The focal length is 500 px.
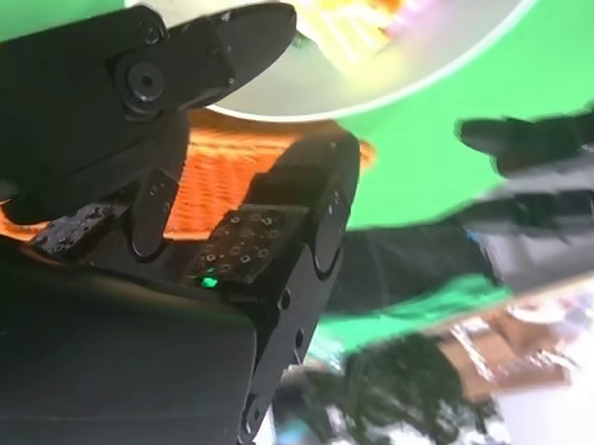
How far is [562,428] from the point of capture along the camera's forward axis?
2.177 metres

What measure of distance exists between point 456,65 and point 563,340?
2.007 meters

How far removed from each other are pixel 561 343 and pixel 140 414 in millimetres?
2247

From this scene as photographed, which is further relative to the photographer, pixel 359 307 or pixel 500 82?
pixel 359 307

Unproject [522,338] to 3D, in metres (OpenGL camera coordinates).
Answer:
(0.880, -0.453, -2.044)

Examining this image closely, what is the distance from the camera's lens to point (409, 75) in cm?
32.3

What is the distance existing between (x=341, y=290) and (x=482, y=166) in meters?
0.488

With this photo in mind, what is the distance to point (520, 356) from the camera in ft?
6.819

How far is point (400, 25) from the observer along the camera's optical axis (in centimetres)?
32.4

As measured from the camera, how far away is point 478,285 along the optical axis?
122.9 centimetres

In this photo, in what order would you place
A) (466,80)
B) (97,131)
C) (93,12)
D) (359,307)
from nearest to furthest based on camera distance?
(97,131) < (93,12) < (466,80) < (359,307)

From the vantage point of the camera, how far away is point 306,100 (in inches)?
12.79

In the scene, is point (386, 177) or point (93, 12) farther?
point (386, 177)

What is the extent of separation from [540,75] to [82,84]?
21.20 inches

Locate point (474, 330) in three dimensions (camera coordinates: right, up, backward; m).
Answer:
(0.719, -0.439, -2.114)

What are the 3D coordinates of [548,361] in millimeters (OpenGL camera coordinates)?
(987, -548, -2063)

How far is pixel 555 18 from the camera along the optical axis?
43.6 cm

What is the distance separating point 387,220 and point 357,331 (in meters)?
0.484

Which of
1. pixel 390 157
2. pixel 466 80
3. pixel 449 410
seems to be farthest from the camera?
pixel 449 410

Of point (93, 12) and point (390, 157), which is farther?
point (390, 157)

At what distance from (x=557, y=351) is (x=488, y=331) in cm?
25.2

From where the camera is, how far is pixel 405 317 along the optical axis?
1191 millimetres

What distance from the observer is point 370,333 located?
4.147ft
